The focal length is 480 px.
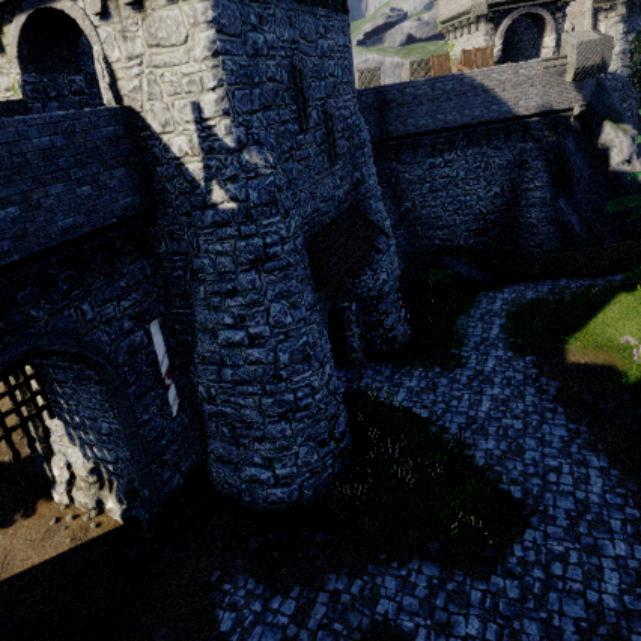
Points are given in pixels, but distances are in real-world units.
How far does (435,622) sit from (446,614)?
11.4 inches

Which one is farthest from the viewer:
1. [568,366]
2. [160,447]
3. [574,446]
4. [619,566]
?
[568,366]

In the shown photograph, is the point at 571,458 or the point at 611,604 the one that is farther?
the point at 571,458

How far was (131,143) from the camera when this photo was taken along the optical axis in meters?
11.2

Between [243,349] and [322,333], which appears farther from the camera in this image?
[322,333]

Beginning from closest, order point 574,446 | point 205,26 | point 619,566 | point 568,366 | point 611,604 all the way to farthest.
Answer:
point 205,26
point 611,604
point 619,566
point 574,446
point 568,366

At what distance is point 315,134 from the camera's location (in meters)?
14.8

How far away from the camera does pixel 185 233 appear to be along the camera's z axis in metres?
12.3

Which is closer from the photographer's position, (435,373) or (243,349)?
(243,349)

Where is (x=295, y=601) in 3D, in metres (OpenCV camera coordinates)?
(-0.64, 6.21, 11.46)

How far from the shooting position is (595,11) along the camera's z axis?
123ft

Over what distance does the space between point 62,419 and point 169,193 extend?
743 cm

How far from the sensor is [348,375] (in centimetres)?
1951

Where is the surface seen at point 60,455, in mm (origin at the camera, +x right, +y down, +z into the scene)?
(-8116, 4158, 14659)

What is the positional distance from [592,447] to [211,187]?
1267 cm

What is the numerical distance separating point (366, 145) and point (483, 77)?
389 inches

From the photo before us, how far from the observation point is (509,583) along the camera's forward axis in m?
11.6

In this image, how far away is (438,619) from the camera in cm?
1095

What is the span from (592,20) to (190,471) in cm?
4358

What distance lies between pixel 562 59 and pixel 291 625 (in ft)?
88.5

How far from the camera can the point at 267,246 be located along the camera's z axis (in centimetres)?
1168

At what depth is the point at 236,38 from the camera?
10320mm

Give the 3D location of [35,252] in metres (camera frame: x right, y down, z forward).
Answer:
(-5.71, -1.36, 8.97)
